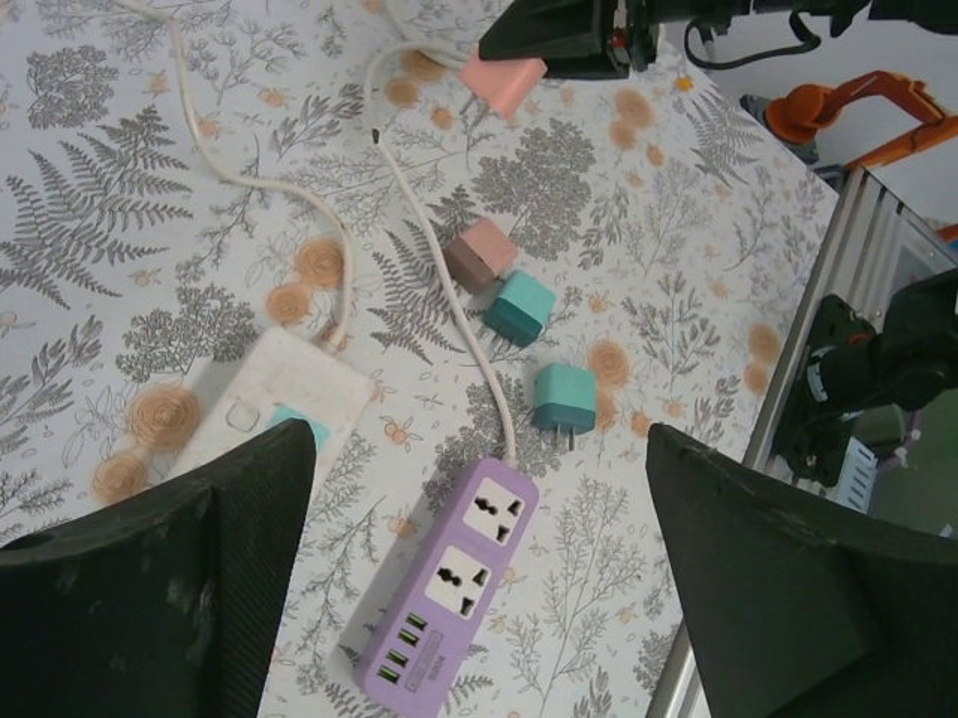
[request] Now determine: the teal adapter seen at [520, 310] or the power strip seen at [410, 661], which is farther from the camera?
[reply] teal adapter
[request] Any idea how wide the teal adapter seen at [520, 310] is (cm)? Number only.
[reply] 4.2
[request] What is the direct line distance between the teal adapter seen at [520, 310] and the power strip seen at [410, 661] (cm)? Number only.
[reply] 24.4
